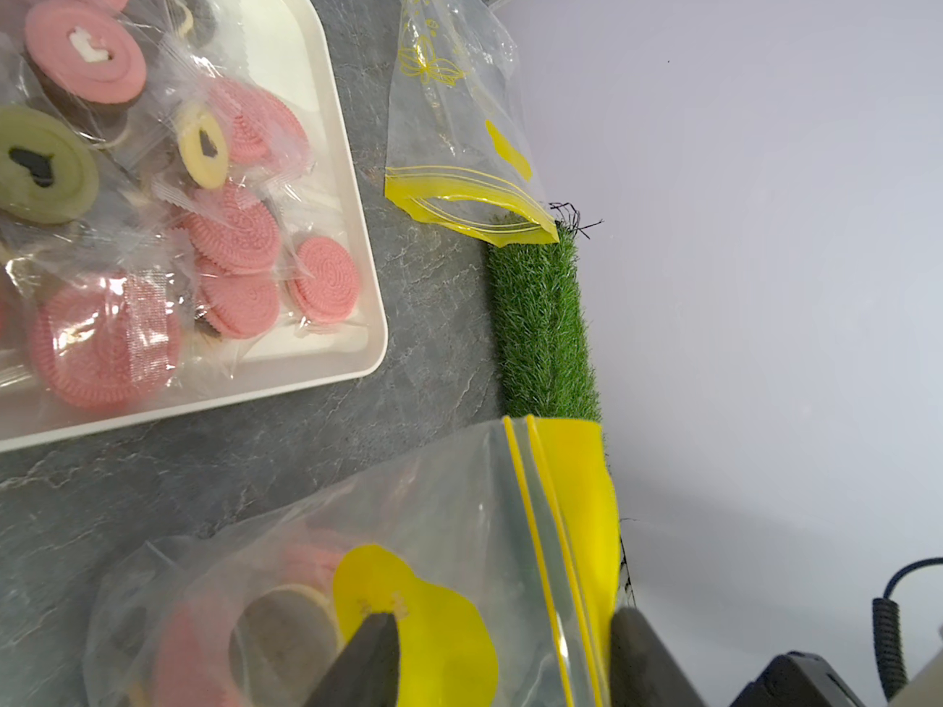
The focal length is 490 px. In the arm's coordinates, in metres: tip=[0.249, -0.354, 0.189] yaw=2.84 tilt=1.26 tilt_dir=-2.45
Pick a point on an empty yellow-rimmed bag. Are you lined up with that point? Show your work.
Empty yellow-rimmed bag: pixel (454, 121)
Spot straight below the gripper: (79, 629)
Gap right in the picture ≈ 0.119 m
Gap up in the picture ≈ 0.326 m
Picture right, in the arm's axes = (cos(yaw), sin(yaw)) = (cos(2.84), sin(2.84)) = (-0.955, 0.297)
Picture up, in the arm's axes = (-sin(yaw), cos(yaw)) = (-0.297, -0.955)
Move = gap right · picture right + gap up · picture up = 0.119 · (-0.955, 0.297) + 0.326 · (-0.297, -0.955) = (-0.210, -0.276) m
Goal = tip + move = (0.249, -0.354) + (-0.210, -0.276) = (0.039, -0.630) m
Length of the move = √((-0.210)² + (-0.276)²) = 0.347 m
Lined up (within 0.02 m)? 0.347 ≥ 0.02, so no
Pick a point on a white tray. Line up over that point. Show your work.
White tray: pixel (305, 47)
Spot straight below the gripper: (79, 629)
Gap right in the picture ≈ 0.012 m
Gap up in the picture ≈ 0.297 m
Picture right, in the arm's axes = (cos(yaw), sin(yaw)) = (cos(2.84), sin(2.84)) = (-0.955, 0.297)
Picture up, in the arm's axes = (-sin(yaw), cos(yaw)) = (-0.297, -0.955)
Move = gap right · picture right + gap up · picture up = 0.012 · (-0.955, 0.297) + 0.297 · (-0.297, -0.955) = (-0.100, -0.280) m
Goal = tip + move = (0.249, -0.354) + (-0.100, -0.280) = (0.149, -0.634) m
Length of the move = √((-0.100)² + (-0.280)²) = 0.297 m
Lined up before moving (within 0.02 m)? 0.297 ≥ 0.02, so no
